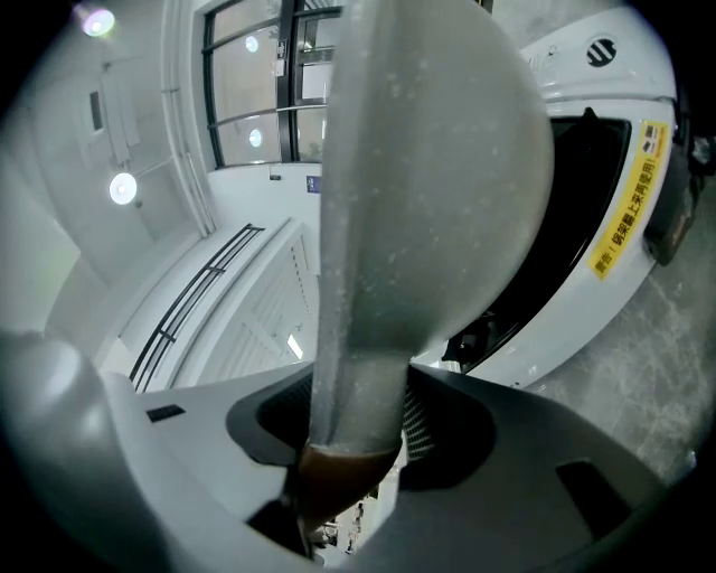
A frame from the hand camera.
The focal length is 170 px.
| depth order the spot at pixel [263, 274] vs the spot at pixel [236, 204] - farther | the spot at pixel [236, 204] |
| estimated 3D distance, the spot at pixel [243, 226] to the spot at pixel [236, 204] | 0.5 metres |
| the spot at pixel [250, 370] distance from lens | 2.2 metres |
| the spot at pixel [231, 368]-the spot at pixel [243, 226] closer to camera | the spot at pixel [231, 368] |
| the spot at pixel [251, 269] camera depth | 1.9 metres |
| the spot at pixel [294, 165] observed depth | 2.0 metres |
